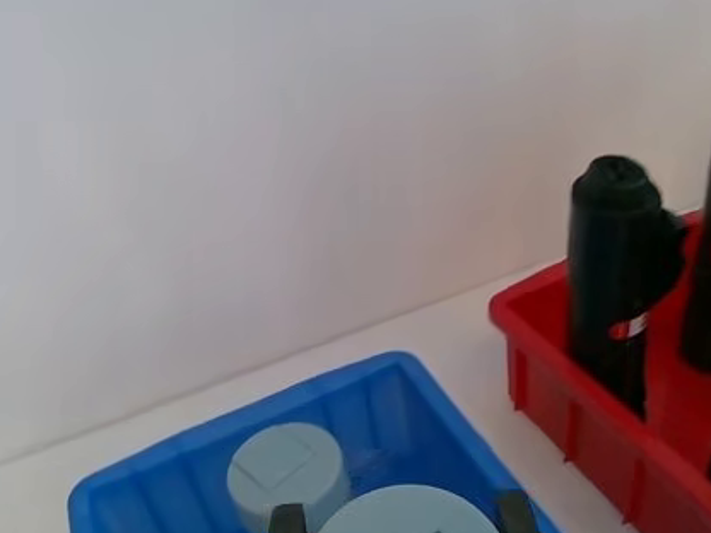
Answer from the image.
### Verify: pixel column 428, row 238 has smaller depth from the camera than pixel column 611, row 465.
no

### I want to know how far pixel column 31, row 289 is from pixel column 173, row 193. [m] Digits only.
0.091

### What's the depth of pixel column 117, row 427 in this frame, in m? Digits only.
0.425

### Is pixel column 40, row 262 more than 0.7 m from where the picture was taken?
no

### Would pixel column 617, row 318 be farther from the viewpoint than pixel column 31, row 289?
no

